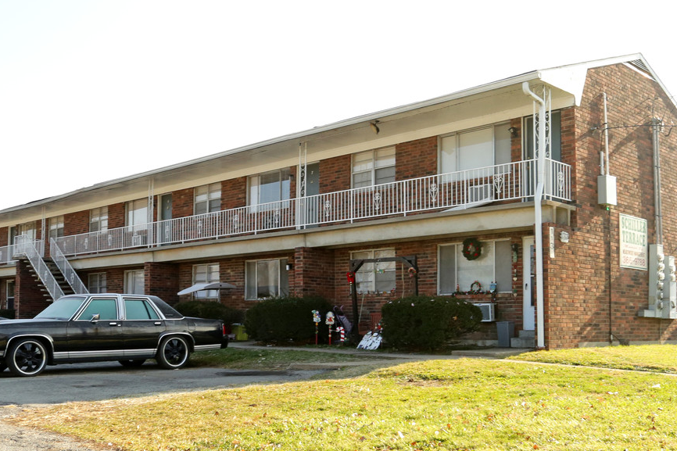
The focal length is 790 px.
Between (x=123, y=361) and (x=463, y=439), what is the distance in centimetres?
887

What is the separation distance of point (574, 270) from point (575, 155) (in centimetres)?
245

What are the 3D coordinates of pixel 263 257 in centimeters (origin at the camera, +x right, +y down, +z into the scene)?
(-225, 96, 2374)

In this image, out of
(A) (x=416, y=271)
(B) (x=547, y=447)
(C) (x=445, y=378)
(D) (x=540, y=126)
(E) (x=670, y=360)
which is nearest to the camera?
(B) (x=547, y=447)

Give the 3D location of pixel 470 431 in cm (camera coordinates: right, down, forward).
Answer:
(113, 177, 681)

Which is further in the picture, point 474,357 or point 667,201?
point 667,201

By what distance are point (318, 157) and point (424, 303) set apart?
761cm

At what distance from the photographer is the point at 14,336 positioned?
1239 cm

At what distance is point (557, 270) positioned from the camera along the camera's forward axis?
50.9ft

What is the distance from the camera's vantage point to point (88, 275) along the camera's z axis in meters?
31.4

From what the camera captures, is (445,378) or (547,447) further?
(445,378)

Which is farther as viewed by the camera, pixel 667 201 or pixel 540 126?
pixel 667 201

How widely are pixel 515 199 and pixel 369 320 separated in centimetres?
526

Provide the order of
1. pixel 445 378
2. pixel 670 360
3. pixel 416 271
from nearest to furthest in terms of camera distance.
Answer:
pixel 445 378
pixel 670 360
pixel 416 271

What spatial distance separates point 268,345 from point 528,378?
360 inches

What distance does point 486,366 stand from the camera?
12159mm

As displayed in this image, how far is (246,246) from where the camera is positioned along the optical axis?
22211mm

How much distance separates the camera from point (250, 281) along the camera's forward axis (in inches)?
954

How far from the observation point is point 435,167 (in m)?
19.1

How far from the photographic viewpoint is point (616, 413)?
7.72m

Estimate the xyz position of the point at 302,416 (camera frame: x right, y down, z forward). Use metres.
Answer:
(-0.35, 1.89, 7.84)

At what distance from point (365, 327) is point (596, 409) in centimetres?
1245

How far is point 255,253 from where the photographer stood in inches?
901
